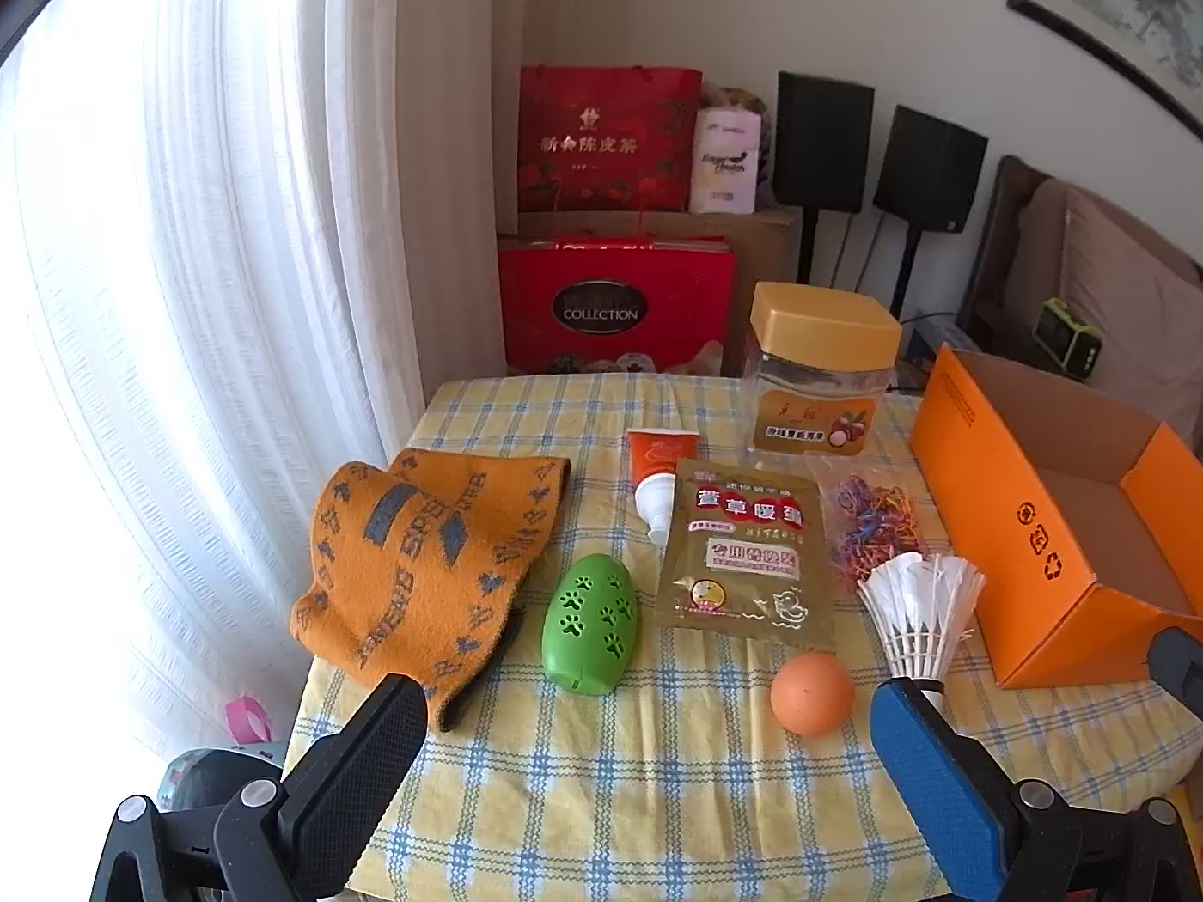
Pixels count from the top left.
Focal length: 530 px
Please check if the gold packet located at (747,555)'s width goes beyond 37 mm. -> Yep
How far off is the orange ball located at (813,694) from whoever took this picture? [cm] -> Around 21.4 cm
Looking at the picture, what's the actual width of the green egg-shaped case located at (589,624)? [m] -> Around 0.046 m
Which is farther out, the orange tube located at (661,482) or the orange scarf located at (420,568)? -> The orange tube
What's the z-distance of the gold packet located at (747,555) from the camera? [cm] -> Around 26.8 cm
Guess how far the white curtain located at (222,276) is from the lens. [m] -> Around 0.234 m
